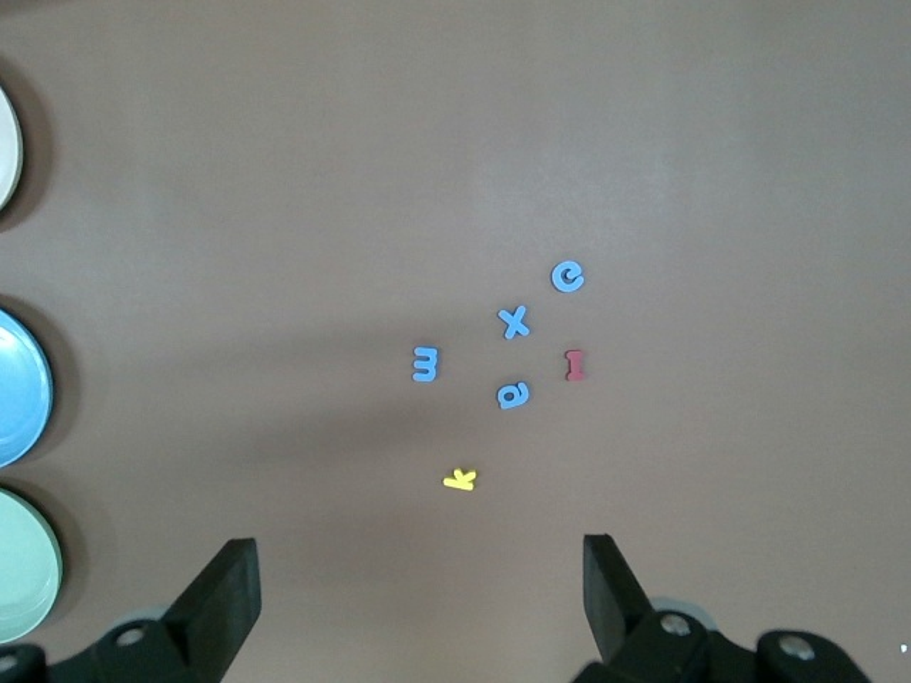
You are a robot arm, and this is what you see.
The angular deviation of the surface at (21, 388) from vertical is 85 degrees.
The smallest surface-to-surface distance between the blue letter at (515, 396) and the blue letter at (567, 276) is 10.5 centimeters.
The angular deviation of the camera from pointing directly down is 9 degrees.
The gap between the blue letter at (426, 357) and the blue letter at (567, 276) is 14.1 centimeters.
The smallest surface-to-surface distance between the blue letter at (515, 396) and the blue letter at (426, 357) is 6.9 centimeters.
